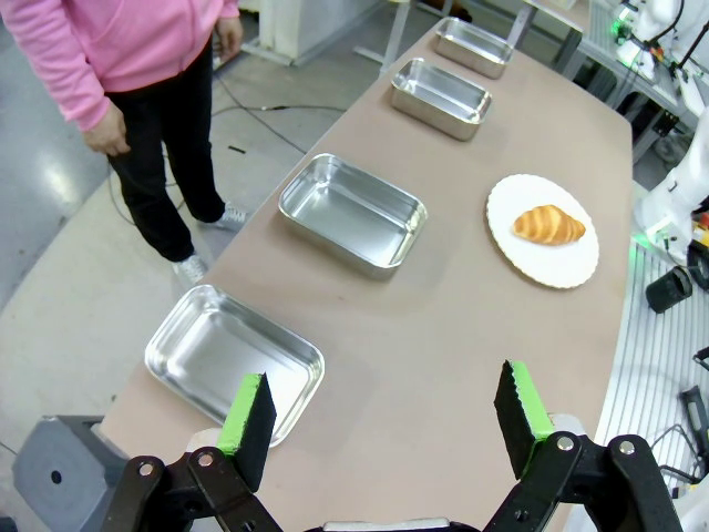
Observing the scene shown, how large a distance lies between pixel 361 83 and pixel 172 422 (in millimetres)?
2091

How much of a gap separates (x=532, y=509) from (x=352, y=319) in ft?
1.48

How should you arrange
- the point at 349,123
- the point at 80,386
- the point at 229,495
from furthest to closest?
the point at 80,386 → the point at 349,123 → the point at 229,495

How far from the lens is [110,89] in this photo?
2.109 feet

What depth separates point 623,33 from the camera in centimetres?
153.5

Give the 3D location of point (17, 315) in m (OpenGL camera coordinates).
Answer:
(-1.451, -0.187, -1.285)

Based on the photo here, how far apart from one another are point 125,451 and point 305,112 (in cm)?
184.4

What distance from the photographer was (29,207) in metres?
1.49

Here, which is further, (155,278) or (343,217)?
(155,278)

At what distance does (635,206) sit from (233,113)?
1.80 meters

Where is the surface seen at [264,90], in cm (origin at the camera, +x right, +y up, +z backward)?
(-48.4, 97.2, -197.0)

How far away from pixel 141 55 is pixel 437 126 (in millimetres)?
579

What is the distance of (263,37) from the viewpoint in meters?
2.05

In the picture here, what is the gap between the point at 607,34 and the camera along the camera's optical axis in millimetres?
1525

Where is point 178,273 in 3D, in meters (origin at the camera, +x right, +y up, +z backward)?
(-0.674, -0.005, -1.445)

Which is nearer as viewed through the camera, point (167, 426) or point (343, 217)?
point (167, 426)

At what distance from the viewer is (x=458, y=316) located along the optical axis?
544 millimetres

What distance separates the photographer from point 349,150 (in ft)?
2.13

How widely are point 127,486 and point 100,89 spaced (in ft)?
2.35

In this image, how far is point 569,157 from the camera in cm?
74.6

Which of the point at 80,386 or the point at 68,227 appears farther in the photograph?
the point at 68,227

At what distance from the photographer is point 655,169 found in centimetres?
213.9

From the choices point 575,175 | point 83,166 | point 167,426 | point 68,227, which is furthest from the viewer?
point 83,166
